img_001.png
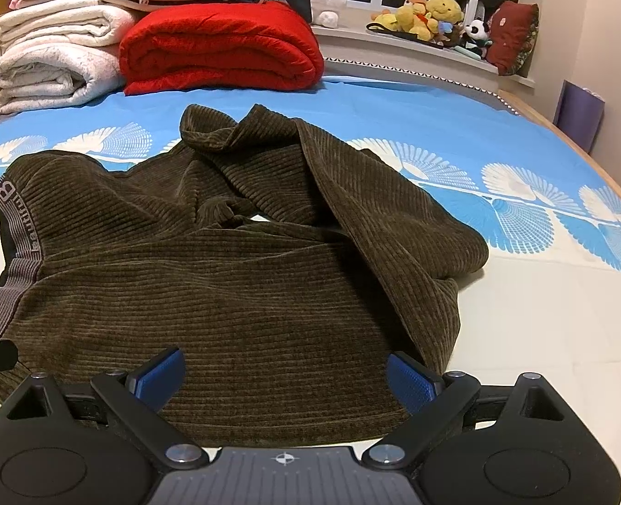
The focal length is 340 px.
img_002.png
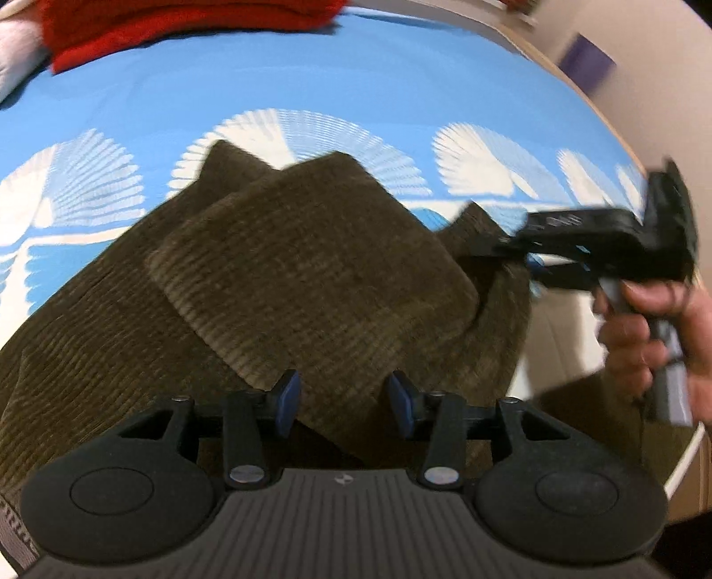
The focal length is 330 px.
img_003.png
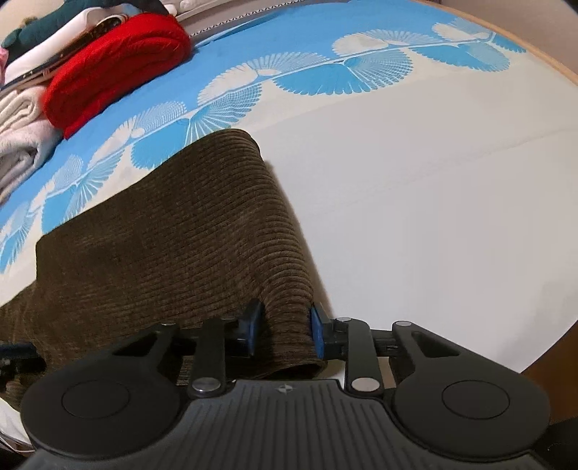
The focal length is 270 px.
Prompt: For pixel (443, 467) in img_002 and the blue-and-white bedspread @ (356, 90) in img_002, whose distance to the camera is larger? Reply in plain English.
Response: Comparing how far pixel (443, 467) in img_002 and the blue-and-white bedspread @ (356, 90) in img_002 are from the camera, the farther is the blue-and-white bedspread @ (356, 90) in img_002.

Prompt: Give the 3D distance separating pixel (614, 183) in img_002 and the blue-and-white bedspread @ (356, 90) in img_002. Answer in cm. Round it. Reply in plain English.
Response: From pixel (614, 183) in img_002 to the blue-and-white bedspread @ (356, 90) in img_002 it is 66 centimeters.

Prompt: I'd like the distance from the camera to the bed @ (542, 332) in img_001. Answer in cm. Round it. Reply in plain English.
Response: The camera sees the bed @ (542, 332) in img_001 at a depth of 34 centimeters.

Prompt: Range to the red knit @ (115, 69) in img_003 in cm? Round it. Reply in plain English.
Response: Looking through the camera, the red knit @ (115, 69) in img_003 is about 64 centimeters away.

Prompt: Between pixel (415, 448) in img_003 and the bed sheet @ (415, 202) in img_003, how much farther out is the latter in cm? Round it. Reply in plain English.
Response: Taking pixel (415, 448) in img_003 as the reference, the bed sheet @ (415, 202) in img_003 is farther away by 20 centimeters.

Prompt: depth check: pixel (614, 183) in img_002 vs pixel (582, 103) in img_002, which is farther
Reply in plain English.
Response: Of the two, pixel (614, 183) in img_002 and pixel (582, 103) in img_002, the farther is pixel (582, 103) in img_002.

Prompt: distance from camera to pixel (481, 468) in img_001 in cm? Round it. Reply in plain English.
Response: Seen from the camera, pixel (481, 468) in img_001 lies at a depth of 5 centimeters.

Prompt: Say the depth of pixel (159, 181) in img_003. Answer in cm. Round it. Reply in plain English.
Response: The photo places pixel (159, 181) in img_003 at a depth of 23 centimeters.

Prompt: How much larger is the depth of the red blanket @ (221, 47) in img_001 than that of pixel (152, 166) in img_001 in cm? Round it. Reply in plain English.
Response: Along the viewing axis, the red blanket @ (221, 47) in img_001 lies beyond pixel (152, 166) in img_001 by 26 centimeters.

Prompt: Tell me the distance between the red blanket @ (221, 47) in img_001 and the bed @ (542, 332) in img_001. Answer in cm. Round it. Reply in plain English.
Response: The red blanket @ (221, 47) in img_001 and the bed @ (542, 332) in img_001 sit about 94 centimeters from each other.

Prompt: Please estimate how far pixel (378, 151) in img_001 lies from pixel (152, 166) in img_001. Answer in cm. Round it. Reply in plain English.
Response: As the crow flies, pixel (378, 151) in img_001 to pixel (152, 166) in img_001 is 42 centimeters.

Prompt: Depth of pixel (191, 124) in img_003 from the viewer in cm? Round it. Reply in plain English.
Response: From where the picture was taken, pixel (191, 124) in img_003 is about 44 centimeters away.

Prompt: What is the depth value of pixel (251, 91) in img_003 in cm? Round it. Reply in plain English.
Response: In camera coordinates, pixel (251, 91) in img_003 has a depth of 45 centimeters.

